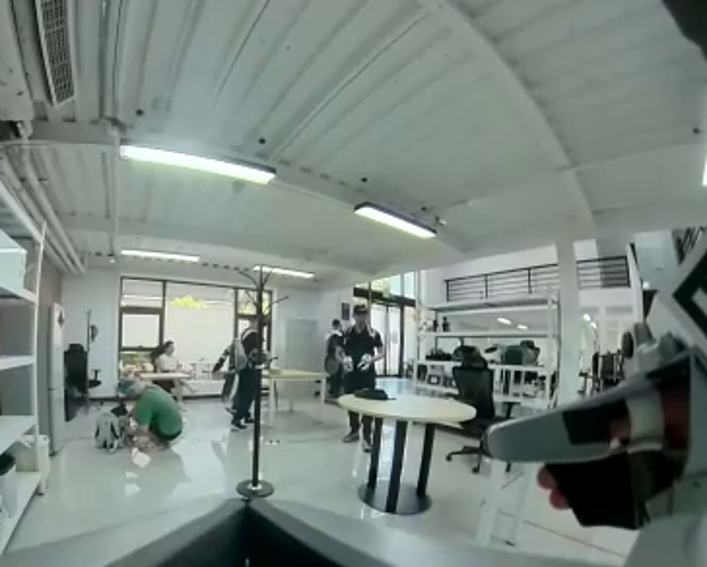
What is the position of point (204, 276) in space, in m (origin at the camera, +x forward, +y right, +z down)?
(4.922, -2.626, -0.219)

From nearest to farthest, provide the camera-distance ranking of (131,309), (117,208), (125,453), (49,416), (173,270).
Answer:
(49,416), (125,453), (117,208), (131,309), (173,270)

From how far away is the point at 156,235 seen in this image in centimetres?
340.0

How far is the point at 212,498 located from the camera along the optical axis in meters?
1.461

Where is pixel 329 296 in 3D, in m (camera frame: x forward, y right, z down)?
(5.757, -0.452, 0.232)

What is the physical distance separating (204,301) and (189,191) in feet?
8.178

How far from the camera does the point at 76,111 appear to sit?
1.493 meters

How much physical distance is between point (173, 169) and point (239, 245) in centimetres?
176.1

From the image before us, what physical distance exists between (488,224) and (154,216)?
4.381m

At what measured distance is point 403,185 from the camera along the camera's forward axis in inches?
130.66

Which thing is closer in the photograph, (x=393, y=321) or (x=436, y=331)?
(x=436, y=331)

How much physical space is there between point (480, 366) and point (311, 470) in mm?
2186

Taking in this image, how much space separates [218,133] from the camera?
2217mm

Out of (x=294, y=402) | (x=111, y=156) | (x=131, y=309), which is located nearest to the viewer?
(x=111, y=156)

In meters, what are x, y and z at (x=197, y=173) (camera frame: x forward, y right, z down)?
(2.670, -1.452, -1.171)

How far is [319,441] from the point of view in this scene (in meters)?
3.116

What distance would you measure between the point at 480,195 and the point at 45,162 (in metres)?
4.328

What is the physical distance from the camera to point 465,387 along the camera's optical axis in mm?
3157

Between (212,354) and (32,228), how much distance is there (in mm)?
4043

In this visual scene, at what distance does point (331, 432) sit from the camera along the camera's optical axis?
358.5cm

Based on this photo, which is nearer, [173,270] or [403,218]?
[403,218]

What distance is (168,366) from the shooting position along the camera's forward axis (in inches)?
161.62

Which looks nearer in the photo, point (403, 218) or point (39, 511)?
point (39, 511)
